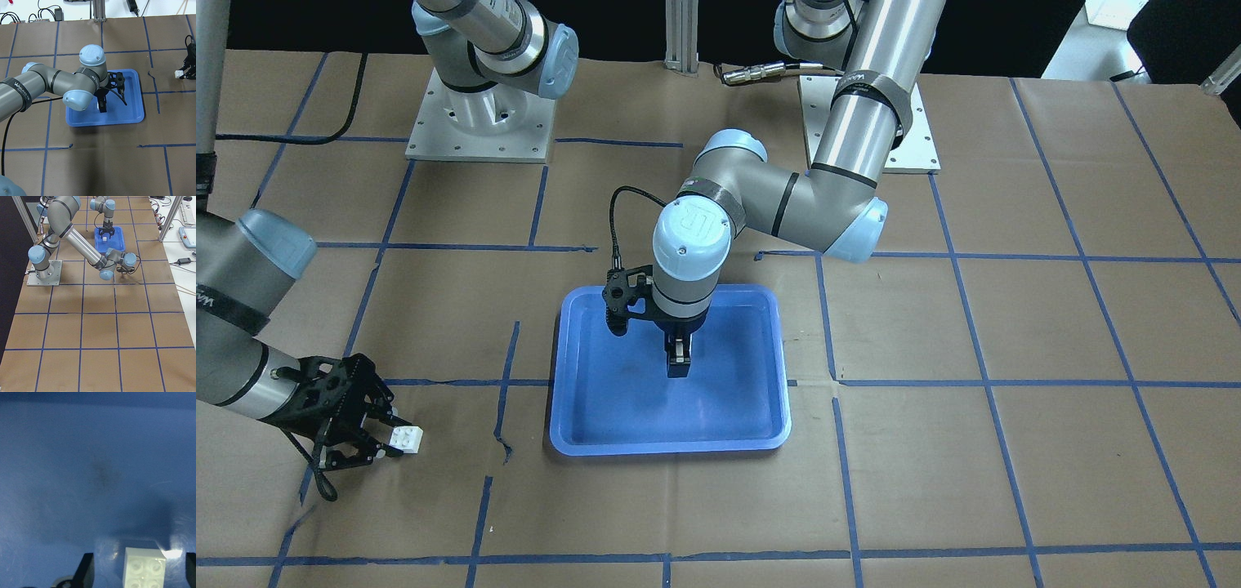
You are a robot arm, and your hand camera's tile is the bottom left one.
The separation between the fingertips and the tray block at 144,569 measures 1.0 cm.
